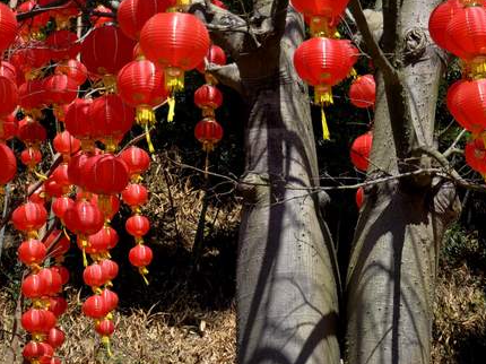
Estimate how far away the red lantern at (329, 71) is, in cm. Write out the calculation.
Endpoints: (325, 36), (325, 105)
True size ≈ 25.8 cm
Size in pixels = 105 − 36 = 69 px
Focal length ≈ 910 px
Distance from the camera = focal length × true size / size in pixels = 910 × 25.8 / 69 = 340.3 cm
